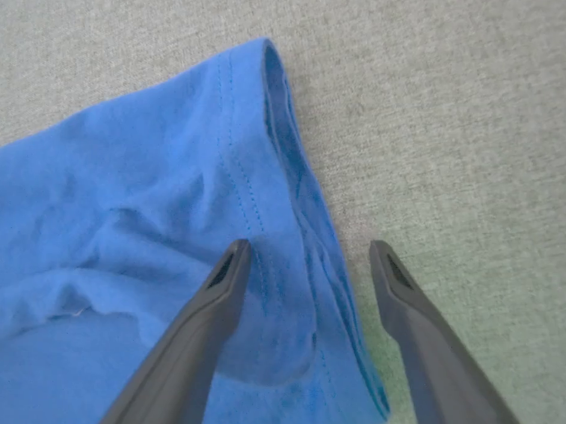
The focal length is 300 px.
camera to point (459, 230) distance pls
Give it in inches. Digits only.
Answer:
3.7
Work out how far point (559, 317) is from the camera's viewpoint. Give it in inches. Digits only.
Answer:
3.4
point (386, 290) or the blue hem at (288, 175) nearer to camera
Answer:
point (386, 290)
What depth does the camera see point (261, 244) at? Give it in inches. Digits only.
Answer:
4.1
